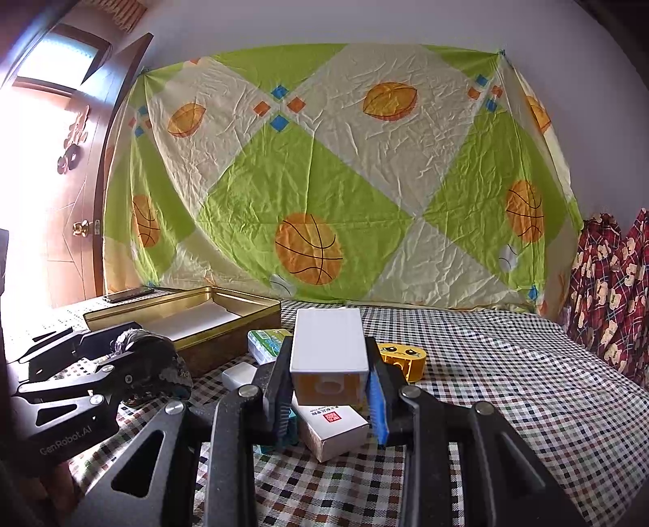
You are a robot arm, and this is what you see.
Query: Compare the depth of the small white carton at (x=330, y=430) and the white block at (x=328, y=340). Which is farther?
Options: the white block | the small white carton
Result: the small white carton
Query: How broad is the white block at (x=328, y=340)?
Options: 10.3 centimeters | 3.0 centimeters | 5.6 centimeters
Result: 3.0 centimeters
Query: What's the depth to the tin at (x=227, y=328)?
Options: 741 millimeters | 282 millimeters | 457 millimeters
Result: 282 millimeters
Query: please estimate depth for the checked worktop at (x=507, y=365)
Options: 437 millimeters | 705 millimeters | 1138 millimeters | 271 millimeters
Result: 271 millimeters
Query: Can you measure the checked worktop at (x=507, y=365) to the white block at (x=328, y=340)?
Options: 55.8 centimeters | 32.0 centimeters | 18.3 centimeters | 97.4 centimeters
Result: 32.0 centimeters
